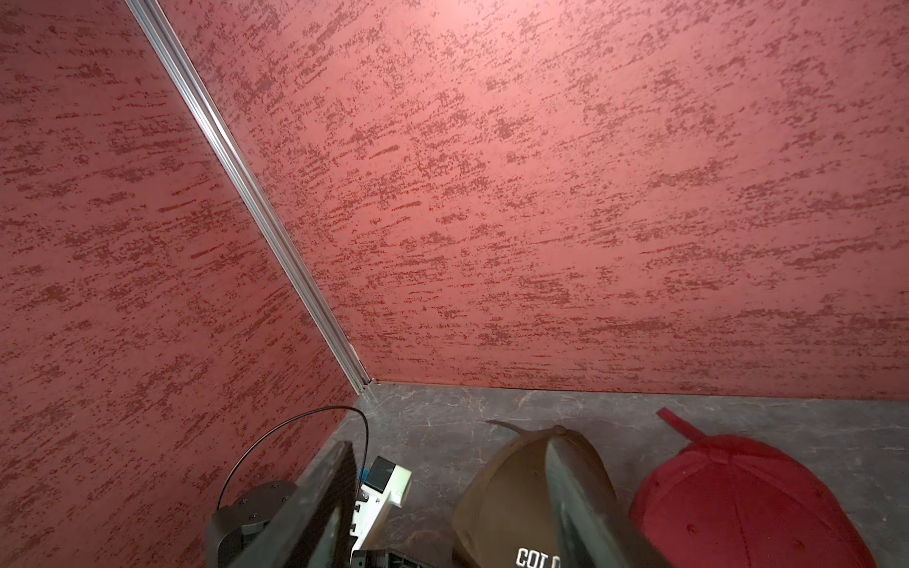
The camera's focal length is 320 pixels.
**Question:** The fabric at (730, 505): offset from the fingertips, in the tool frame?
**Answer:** right by 235 mm; down by 196 mm; forward by 103 mm

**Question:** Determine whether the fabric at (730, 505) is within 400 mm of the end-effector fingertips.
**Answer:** yes

